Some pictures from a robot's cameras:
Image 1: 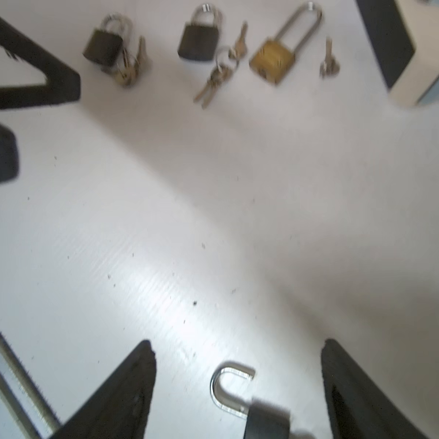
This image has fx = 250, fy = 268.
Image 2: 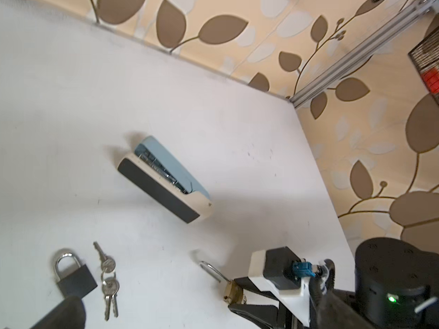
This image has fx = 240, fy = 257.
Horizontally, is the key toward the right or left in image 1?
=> Right
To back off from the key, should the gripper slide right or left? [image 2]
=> Right
